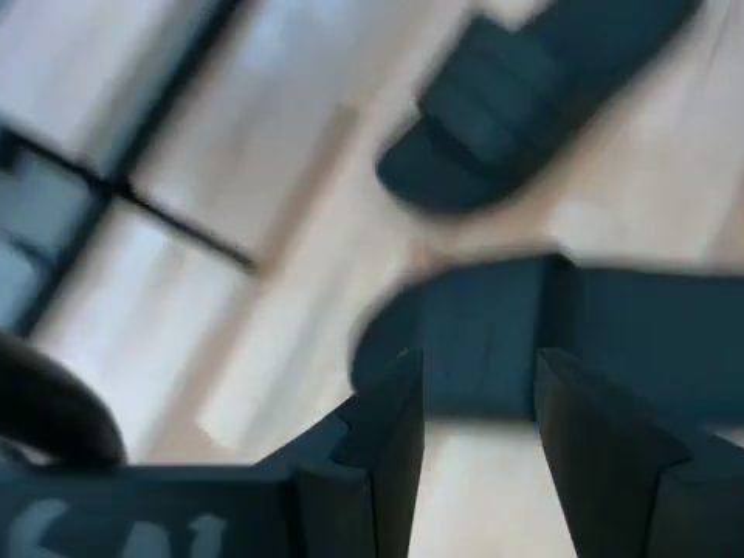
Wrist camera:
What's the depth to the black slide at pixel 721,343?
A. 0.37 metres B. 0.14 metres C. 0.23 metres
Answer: C
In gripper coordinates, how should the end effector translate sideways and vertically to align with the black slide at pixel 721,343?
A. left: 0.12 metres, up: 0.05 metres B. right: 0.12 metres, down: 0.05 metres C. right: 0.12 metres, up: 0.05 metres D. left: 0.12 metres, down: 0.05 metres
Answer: B
